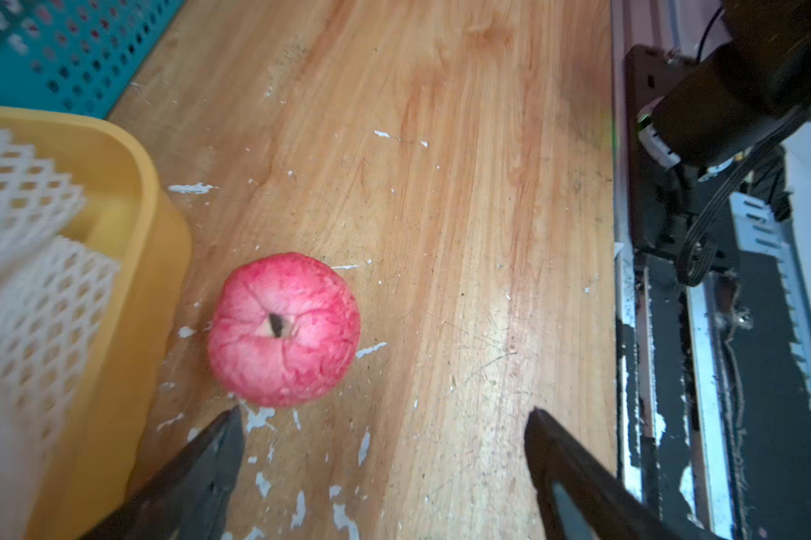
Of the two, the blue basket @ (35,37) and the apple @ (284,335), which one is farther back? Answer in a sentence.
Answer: In this photo, of the blue basket @ (35,37) and the apple @ (284,335), the more distant one is the blue basket.
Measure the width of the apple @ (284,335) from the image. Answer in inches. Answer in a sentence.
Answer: The physical width of the apple @ (284,335) comes out to 2.4 inches.
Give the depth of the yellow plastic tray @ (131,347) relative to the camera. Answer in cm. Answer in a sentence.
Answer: The camera sees the yellow plastic tray @ (131,347) at a depth of 13.7 centimeters.
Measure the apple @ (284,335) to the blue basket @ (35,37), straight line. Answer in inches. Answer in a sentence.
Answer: The real-world distance between the apple @ (284,335) and the blue basket @ (35,37) is approximately 7.9 inches.
